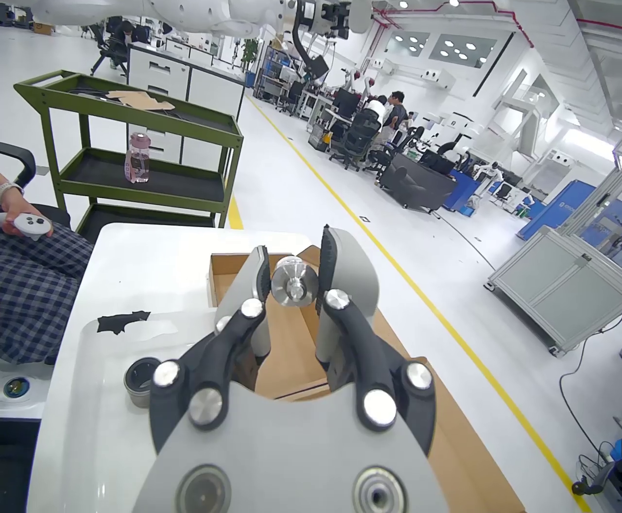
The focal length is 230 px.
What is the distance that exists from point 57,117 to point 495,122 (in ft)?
19.483

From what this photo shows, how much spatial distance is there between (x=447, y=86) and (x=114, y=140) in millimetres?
5602

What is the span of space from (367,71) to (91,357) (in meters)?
7.450

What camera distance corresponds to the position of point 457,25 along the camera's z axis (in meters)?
4.050

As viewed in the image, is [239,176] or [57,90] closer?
[57,90]

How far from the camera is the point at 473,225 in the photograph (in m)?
3.680

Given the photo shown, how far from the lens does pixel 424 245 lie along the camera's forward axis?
2455 mm

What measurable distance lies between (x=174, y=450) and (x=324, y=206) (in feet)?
7.865

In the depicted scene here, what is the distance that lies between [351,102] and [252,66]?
2.878 m

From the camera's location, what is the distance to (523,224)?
4701 mm

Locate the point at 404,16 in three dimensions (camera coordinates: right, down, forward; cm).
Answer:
(241.2, -538.8, 500.6)

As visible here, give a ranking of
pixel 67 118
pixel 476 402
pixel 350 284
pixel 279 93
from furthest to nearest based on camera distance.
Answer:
pixel 279 93, pixel 67 118, pixel 476 402, pixel 350 284

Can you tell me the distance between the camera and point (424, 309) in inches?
64.24

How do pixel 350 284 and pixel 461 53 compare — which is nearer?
pixel 350 284

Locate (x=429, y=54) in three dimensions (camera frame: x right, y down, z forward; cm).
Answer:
(278.4, -417.6, 474.1)

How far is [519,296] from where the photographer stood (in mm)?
1910

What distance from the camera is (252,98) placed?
5636 mm

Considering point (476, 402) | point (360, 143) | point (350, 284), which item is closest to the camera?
point (350, 284)

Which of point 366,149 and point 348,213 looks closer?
point 348,213

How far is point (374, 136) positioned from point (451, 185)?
148.8 cm

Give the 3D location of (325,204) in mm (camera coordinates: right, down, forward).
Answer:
(237, -434, 2434)

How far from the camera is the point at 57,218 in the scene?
672 millimetres

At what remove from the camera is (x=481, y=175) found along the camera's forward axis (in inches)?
154.61
